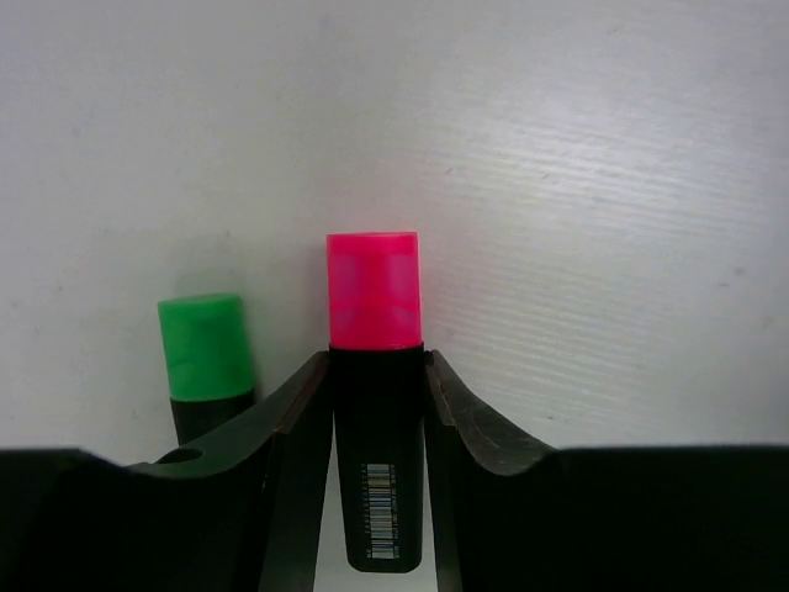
The green cap at (204, 336) is approximately 2.5 cm in width.
Depth-wise, of the green cap at (204, 336) and the pink-capped marker at (376, 352), the nearer is the pink-capped marker.
The pink translucent cap at (374, 268) is approximately 2.5 cm in width.
